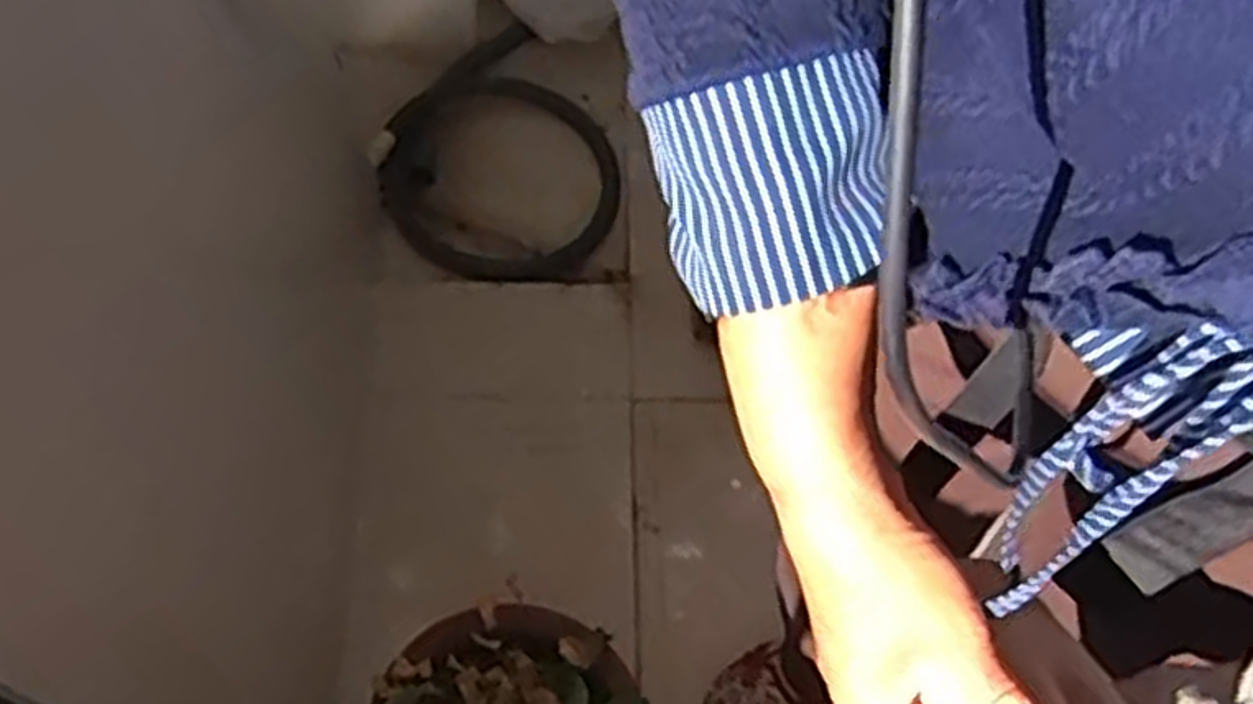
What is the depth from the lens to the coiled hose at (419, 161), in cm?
150.4
